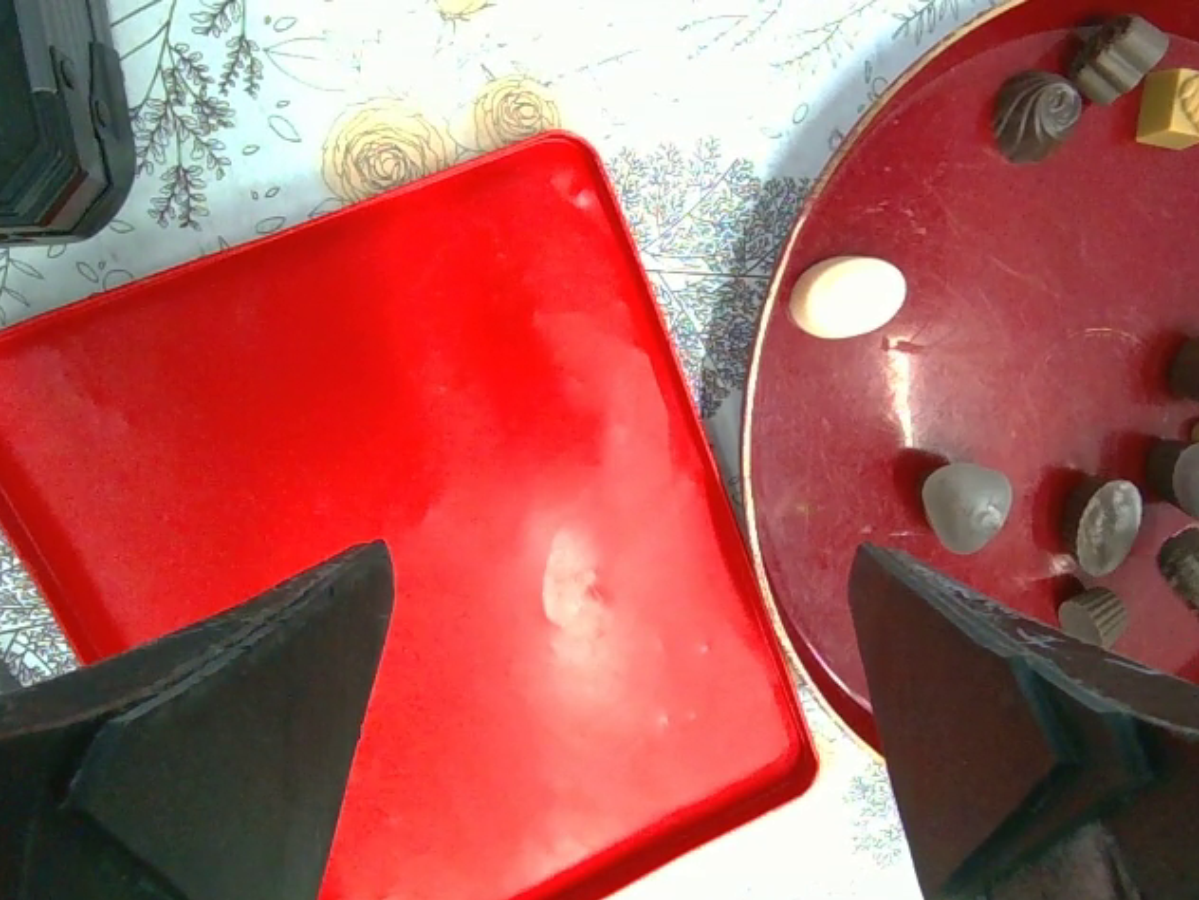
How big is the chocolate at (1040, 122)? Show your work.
True size ≈ 2.8 cm
Endpoints: (1003, 85), (1061, 143)
Apparent size = sqrt((1061 - 1003)^2 + (143 - 85)^2) = 82 px
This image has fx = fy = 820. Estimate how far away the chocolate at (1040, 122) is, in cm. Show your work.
Distance from the camera = focal length * true size / apparent size = 820 * 2.8 / 82 = 28.0 cm
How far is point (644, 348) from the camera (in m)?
0.270
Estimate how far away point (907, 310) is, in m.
0.287
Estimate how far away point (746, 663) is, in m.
0.299
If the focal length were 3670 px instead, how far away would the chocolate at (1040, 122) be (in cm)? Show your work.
Distance from the camera = focal length * true size / apparent size = 3670 * 2.8 / 82 = 125.3 cm
